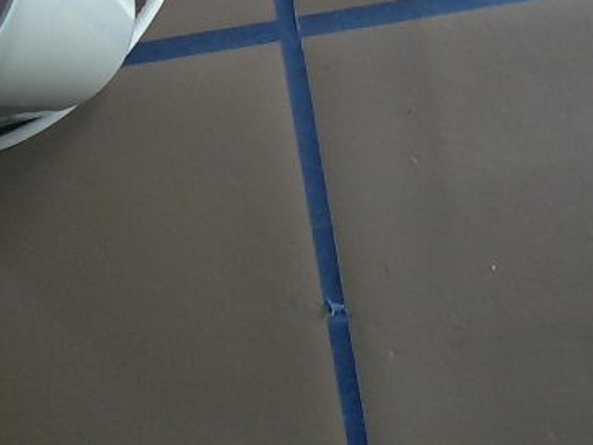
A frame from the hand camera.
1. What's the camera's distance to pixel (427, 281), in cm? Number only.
36.3
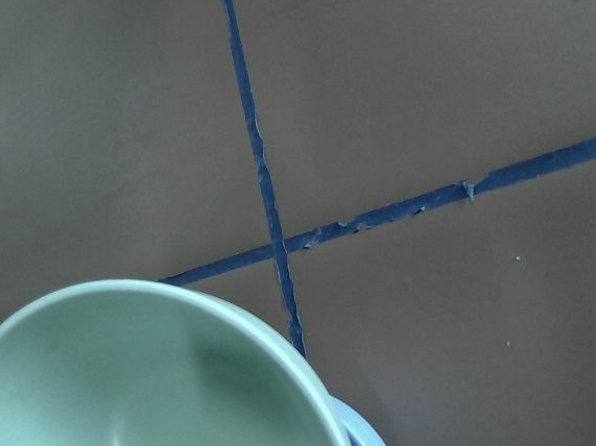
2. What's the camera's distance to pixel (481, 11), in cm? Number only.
26.3
